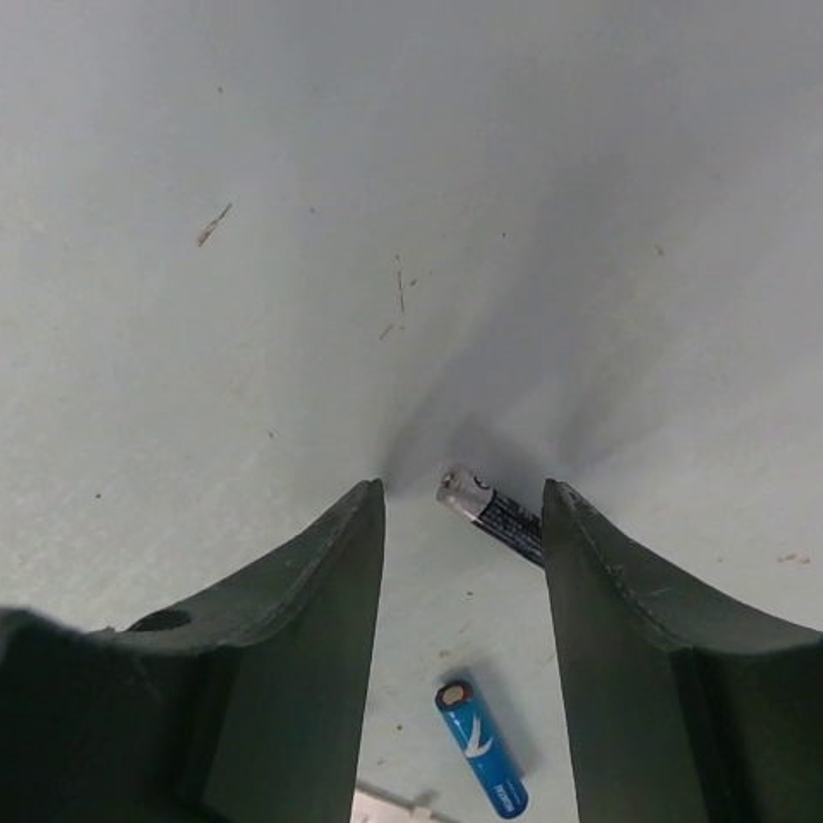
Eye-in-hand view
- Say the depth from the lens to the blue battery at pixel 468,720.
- 171 millimeters.
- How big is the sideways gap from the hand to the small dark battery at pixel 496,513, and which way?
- Right: 8 millimeters.
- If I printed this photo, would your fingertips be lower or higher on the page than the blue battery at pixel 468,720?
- Higher.
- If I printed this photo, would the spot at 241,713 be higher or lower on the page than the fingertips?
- Lower.
